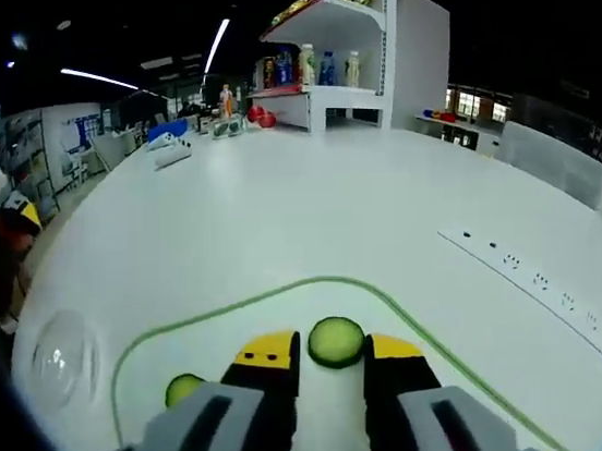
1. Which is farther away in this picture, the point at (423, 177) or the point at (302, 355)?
point at (423, 177)
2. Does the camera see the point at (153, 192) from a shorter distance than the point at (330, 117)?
Yes
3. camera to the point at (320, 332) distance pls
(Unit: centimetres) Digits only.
12.3
